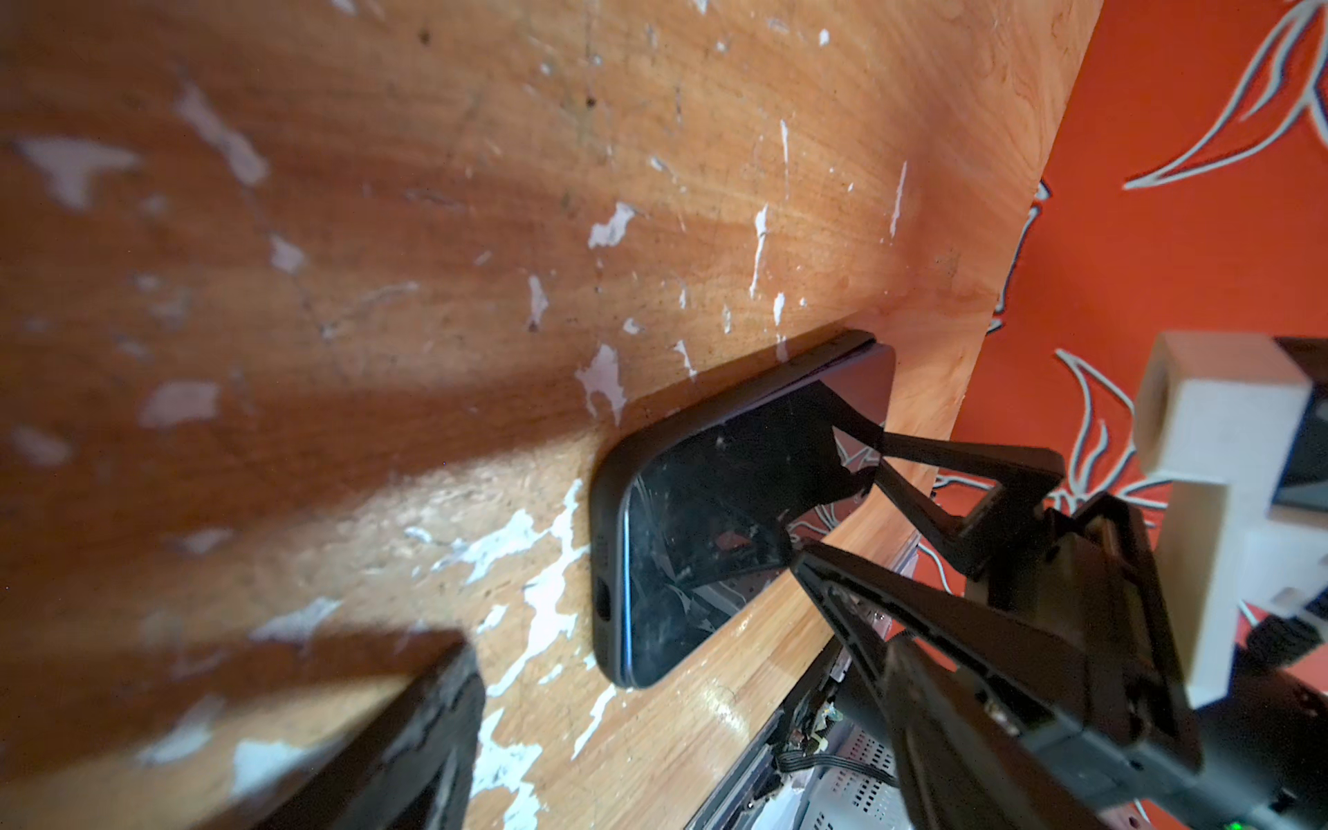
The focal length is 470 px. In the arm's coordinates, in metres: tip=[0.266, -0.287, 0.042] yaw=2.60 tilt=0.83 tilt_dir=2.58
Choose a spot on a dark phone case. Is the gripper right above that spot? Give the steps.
Dark phone case: at (643, 445)
Spot straight below the gripper: (572, 579)
Gap right in the image ~ 0.020 m
Gap up in the image ~ 0.029 m
Image right, in the arm's axes = (cos(yaw), sin(yaw)) = (cos(2.60), sin(2.60)) = (-0.857, 0.516)
Image up, in the arm's axes = (-sin(yaw), cos(yaw)) = (-0.516, -0.857)
Move = gap right * image right + gap up * image up = 0.020 * (-0.857, 0.516) + 0.029 * (-0.516, -0.857) = (-0.032, -0.015) m
Goal = tip + move = (0.266, -0.287) + (-0.032, -0.015) = (0.234, -0.302) m
Length of the move = sqrt((-0.032)**2 + (-0.015)**2) = 0.035 m
Lined up (within 0.02 m)? 0.035 >= 0.02, so no
